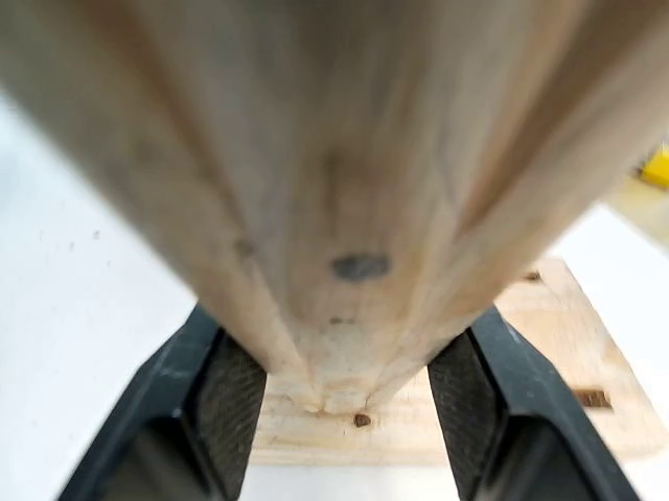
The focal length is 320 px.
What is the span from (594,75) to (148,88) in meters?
0.044

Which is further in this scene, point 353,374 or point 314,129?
point 353,374

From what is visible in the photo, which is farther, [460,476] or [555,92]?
[460,476]

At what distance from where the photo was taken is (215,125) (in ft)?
0.111

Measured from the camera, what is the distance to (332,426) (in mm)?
109

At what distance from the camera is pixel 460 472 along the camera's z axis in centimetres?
6.7

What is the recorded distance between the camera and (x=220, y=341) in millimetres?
62

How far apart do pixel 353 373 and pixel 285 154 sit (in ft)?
0.191

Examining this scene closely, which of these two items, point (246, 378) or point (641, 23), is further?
point (246, 378)

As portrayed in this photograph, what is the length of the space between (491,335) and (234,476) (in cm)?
6.1

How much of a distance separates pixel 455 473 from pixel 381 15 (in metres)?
0.082

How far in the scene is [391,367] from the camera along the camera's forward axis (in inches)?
2.99

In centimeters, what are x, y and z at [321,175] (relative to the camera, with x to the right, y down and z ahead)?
(-0.2, -1.0, 3.7)

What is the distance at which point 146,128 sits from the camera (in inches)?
1.34

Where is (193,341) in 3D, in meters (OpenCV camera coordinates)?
(-0.029, 0.016, 0.062)

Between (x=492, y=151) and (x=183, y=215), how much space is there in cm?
4.0

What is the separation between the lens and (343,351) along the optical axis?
0.068m

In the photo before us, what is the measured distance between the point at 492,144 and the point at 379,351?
4.7cm

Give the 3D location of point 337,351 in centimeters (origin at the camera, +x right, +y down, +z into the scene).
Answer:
(-0.1, 2.0, 6.8)

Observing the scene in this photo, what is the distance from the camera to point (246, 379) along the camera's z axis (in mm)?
69

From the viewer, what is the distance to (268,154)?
0.036 metres
